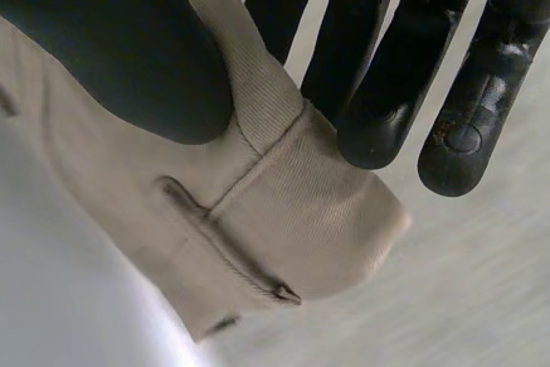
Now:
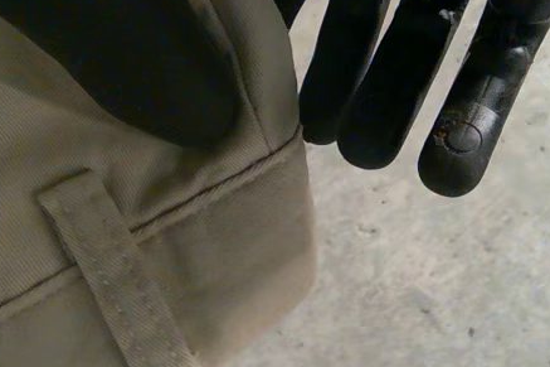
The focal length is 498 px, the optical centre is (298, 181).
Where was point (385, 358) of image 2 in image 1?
out of view
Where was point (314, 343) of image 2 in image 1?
[548, 211]
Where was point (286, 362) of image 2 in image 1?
[513, 230]
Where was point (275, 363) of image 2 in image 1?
[499, 231]
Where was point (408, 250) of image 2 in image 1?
out of view
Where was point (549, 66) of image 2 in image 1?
out of view
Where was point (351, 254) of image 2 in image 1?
out of view
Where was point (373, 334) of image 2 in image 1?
out of view
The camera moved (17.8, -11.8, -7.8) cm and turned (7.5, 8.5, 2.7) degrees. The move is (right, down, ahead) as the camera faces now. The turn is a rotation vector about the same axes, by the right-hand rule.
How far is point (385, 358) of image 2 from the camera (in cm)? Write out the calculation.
Same point in image 1: out of view, so can't triangulate
Depth by eye ≈ 64.4 cm
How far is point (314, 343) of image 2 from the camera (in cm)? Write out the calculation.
Same point in image 1: (548, 211)
Lens distortion: small
Without the rotation = (548, 211) rotated by (-7.5, -8.5, -2.7) degrees = (467, 264)
Disparity in x = 467 − 314 = 153 px
Pixels from centre = 467 − 298 = 169 px
Depth = (focal length × move right − pixels from centre × move ahead) / disparity = (498 × 17.8 − 169 × (-7.8)) / 153 = (8864.4 − (-1318.2)) / 153 = 10182.6 / 153 = 66.6 cm
